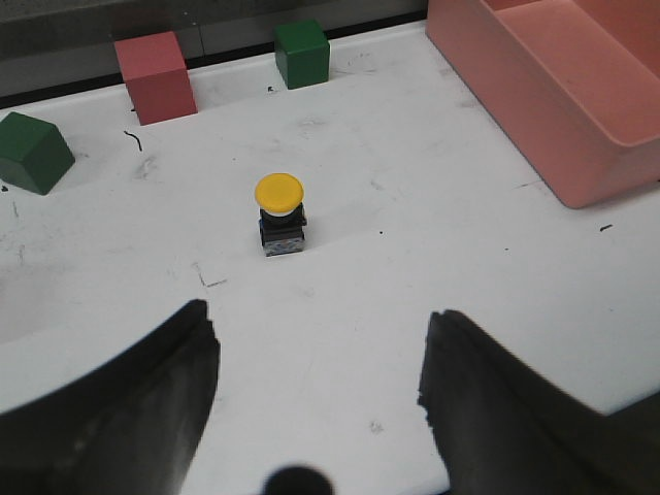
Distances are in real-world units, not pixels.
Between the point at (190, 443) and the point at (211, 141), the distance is 44.7 centimeters.
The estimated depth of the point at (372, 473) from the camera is 35.4 centimeters.
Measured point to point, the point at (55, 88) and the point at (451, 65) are 44.0 centimeters apart.
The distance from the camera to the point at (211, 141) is 51.9 centimeters.
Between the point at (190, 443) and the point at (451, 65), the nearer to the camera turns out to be the point at (190, 443).
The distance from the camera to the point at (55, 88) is 54.7 centimeters.
